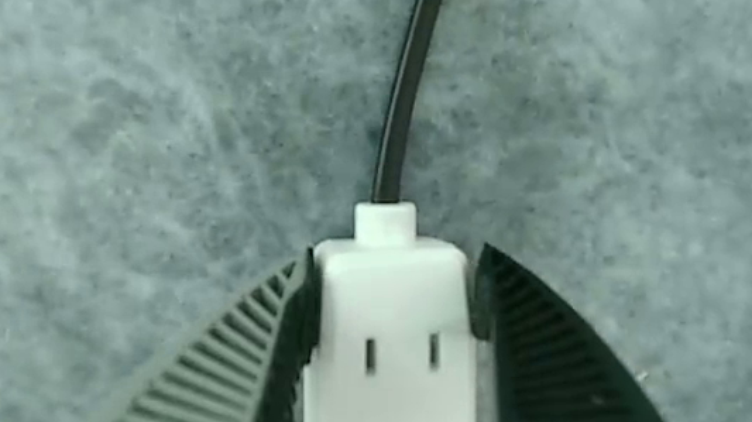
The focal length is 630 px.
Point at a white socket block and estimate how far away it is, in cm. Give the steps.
Position in the image: (388, 380)
Edge pixels: (316, 352), (474, 352)
Size in the image = 474 − 316 = 158 px
True size ≈ 2.9 cm
Depth = focal length × true size ÷ size in the image = 630 × 2.9 ÷ 158 = 11.6 cm
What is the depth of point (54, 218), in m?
0.115
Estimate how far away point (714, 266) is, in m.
0.148
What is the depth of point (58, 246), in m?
0.116
